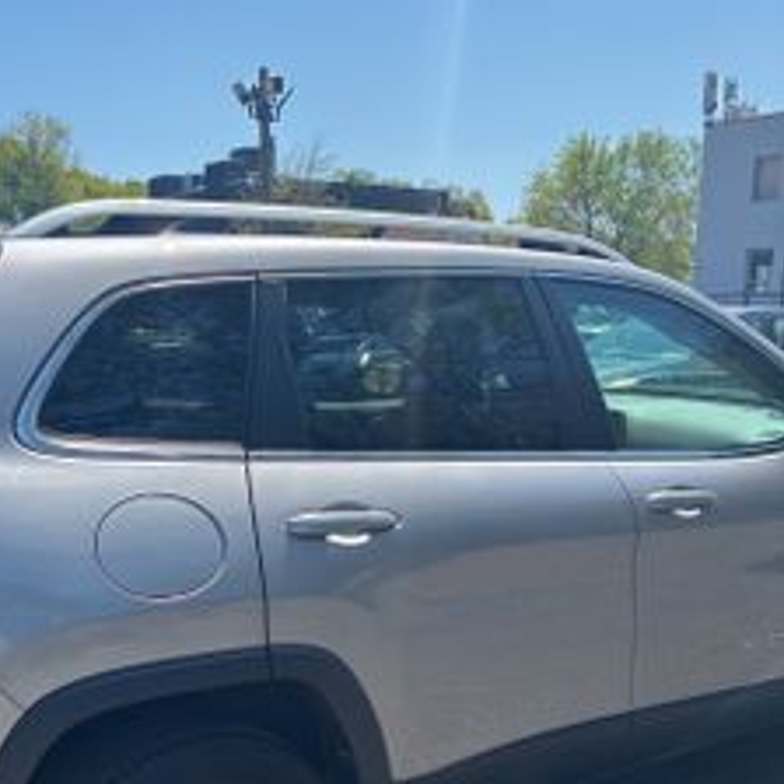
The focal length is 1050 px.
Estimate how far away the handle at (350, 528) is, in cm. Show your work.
Opposite edges: (286, 522), (400, 522)
Actual size ≈ 20.6 cm
Apparent size = 400 − 286 = 114 px
Distance = focal length × actual size ÷ apparent size = 1050 × 20.6 ÷ 114 = 189.7 cm
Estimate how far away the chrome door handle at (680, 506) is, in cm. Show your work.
Opposite edges: (644, 504), (714, 504)
Actual size ≈ 15.9 cm
Apparent size = 714 − 644 = 70 px
Distance = focal length × actual size ÷ apparent size = 1050 × 15.9 ÷ 70 = 238.5 cm
